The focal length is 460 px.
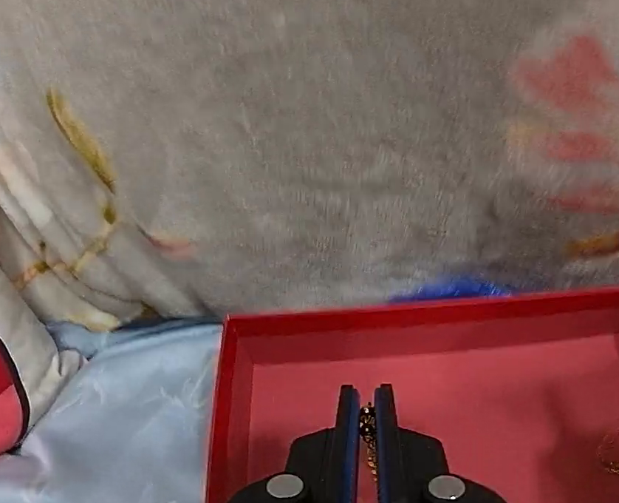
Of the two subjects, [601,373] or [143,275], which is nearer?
[601,373]

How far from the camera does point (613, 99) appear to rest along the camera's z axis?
14.5 cm

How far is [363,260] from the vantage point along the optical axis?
25.9cm

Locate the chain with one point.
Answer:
(371, 447)

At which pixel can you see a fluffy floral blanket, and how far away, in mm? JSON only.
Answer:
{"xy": [329, 58], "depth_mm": 172}

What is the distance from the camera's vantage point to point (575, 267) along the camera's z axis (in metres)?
0.222

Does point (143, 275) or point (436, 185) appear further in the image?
point (143, 275)

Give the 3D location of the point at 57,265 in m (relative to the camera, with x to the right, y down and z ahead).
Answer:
(-0.215, 0.008, 0.343)

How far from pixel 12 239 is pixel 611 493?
1.558 feet

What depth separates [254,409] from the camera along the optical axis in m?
0.238

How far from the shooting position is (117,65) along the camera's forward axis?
0.189m

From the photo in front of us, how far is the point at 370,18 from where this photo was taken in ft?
0.507

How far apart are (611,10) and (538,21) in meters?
0.029

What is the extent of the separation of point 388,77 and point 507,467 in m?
0.194

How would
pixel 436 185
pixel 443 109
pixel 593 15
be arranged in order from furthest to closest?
pixel 436 185, pixel 443 109, pixel 593 15

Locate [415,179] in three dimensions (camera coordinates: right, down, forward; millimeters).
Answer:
(50, -35, 210)

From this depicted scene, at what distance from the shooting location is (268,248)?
261 millimetres

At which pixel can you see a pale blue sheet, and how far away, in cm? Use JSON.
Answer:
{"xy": [122, 428], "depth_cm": 24.8}

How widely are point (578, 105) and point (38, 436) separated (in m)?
0.360

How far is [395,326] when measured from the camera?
227 mm
